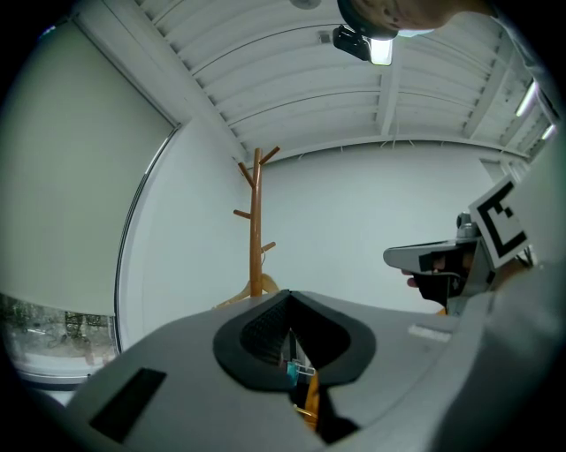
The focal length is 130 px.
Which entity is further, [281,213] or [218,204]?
[281,213]

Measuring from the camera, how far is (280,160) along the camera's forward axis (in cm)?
182.8

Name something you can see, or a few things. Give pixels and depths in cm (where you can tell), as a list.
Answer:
- hanger [236, 297]
- stand [257, 221]: 38.8 cm

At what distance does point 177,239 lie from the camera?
794mm

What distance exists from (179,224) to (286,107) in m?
1.600

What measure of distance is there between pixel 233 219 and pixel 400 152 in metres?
2.345

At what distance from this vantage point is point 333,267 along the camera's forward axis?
1193 millimetres

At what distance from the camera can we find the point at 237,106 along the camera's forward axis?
1165mm

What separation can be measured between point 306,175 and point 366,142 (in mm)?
915

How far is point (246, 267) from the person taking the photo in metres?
1.427

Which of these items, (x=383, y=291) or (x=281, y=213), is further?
(x=281, y=213)

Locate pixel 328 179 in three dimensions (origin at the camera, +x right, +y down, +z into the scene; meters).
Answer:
(0.519, -0.547, 1.499)

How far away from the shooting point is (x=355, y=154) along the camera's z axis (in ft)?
4.916

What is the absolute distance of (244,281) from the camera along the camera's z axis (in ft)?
4.615

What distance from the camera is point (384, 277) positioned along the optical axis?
1017 mm

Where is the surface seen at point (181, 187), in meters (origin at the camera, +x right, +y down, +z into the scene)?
(-0.802, -0.296, 0.868)

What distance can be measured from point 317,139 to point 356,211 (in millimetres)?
1036

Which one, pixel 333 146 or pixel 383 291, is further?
pixel 333 146
